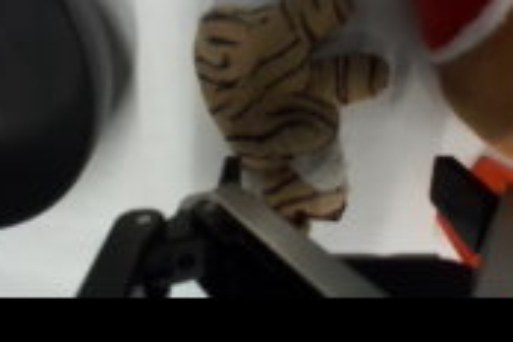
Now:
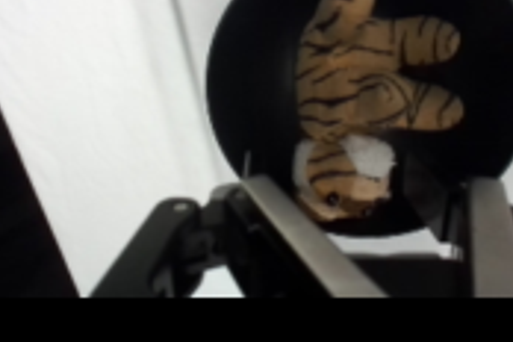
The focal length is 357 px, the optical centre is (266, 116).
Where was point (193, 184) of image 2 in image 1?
out of view
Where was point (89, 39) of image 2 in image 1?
out of view
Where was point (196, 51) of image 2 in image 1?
out of view
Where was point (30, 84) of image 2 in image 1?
out of view
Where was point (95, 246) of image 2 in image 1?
out of view
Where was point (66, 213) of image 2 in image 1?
out of view
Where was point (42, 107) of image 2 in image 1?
out of view
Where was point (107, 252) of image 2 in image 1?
out of view
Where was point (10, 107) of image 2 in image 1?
out of view
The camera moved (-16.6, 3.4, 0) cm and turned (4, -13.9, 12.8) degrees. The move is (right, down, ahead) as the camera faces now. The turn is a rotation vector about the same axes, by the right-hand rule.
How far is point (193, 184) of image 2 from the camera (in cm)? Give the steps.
Match in image 1: out of view, so can't triangulate
Estimated depth ≈ 31.2 cm
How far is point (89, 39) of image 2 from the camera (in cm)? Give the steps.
Match in image 1: out of view, so can't triangulate
Estimated depth ≈ 28.8 cm
